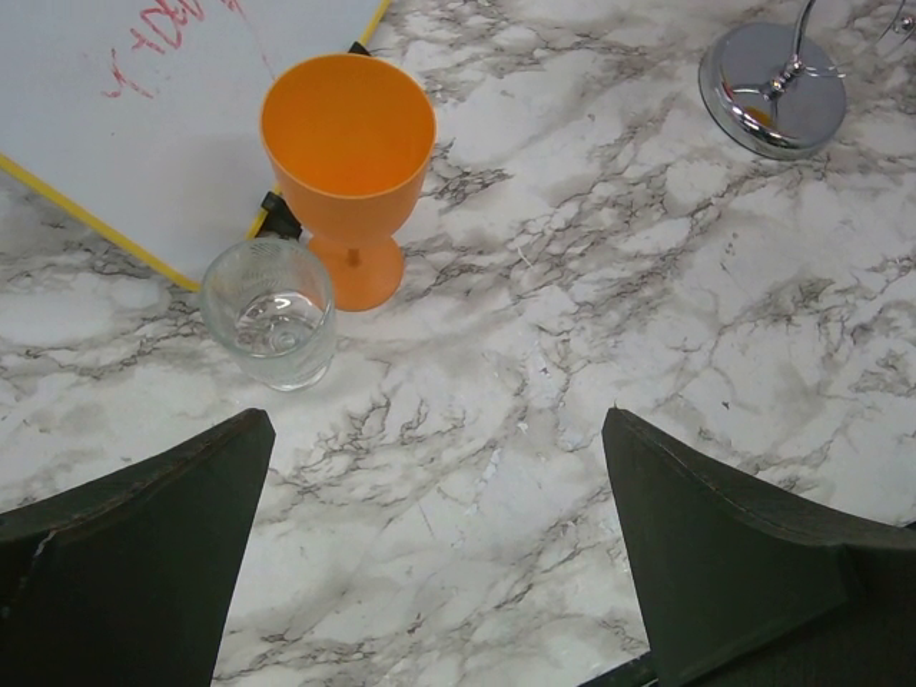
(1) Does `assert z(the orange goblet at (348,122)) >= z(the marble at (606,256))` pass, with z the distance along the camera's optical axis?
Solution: no
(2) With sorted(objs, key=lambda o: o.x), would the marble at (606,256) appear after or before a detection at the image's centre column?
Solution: after
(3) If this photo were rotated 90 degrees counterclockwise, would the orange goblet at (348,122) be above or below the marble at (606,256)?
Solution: below
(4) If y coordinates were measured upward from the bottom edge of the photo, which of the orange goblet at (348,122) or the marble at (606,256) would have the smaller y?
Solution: the marble
